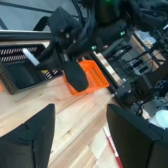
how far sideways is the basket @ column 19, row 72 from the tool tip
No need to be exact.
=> 14 cm left
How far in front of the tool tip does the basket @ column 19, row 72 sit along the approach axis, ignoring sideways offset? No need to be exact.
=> 28 cm
